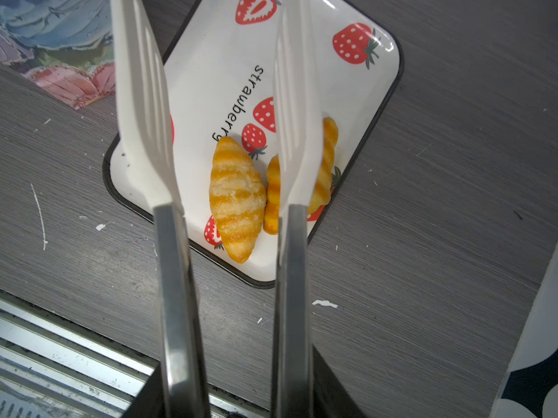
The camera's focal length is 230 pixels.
Depth estimate for the tray at <340, 91>, please. Give it in mm. Answer: 326 mm
What's the 3D distance point <166, 40> to the tray at <340, 91> in mm? Answer: 232 mm
For point <349, 282> and point <237, 270>, whose distance to the camera is larger? Answer: Point <349, 282>
